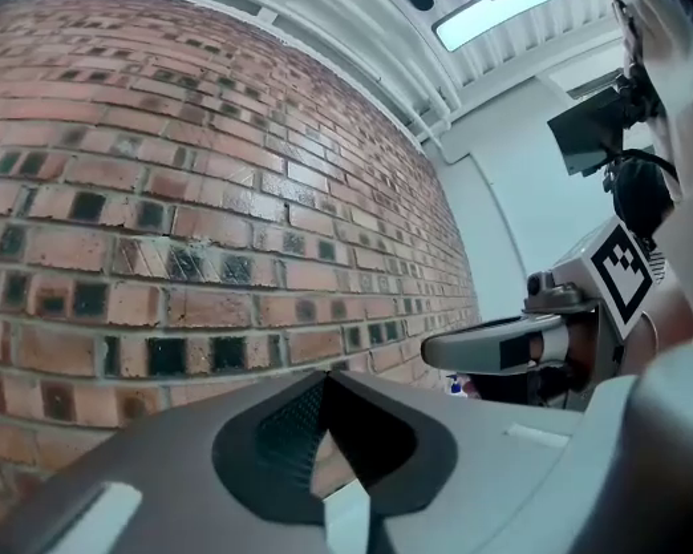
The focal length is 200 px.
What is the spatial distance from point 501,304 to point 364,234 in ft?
4.240

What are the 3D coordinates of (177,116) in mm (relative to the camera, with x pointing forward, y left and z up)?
(228, 299, 300)

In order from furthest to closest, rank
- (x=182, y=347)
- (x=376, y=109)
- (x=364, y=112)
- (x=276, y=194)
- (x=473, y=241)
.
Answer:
(x=473, y=241)
(x=376, y=109)
(x=364, y=112)
(x=276, y=194)
(x=182, y=347)

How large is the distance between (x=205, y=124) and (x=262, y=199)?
0.652ft

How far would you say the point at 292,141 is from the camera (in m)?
0.427

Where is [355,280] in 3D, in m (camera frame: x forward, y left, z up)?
(0.447, -0.020, -0.009)

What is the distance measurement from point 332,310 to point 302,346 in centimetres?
9.5

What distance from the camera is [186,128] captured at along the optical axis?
24.0 centimetres

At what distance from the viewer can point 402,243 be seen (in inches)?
26.70

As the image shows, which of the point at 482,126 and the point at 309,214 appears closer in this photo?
the point at 309,214

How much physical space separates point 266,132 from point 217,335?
436mm

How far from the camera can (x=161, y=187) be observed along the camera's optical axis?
0.663 feet

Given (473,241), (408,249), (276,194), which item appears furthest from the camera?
(473,241)

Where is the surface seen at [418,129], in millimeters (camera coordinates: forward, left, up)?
(1621, -716, 1380)

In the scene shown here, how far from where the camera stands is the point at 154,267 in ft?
0.602

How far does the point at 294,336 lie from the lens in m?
0.306

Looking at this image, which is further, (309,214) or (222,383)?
(309,214)

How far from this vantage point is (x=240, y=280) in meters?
0.266

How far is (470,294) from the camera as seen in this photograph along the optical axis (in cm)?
124.2

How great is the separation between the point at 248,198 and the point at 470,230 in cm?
160.7

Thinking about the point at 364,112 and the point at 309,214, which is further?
the point at 364,112

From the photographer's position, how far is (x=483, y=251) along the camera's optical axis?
1.355 metres

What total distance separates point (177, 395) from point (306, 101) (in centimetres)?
82.2
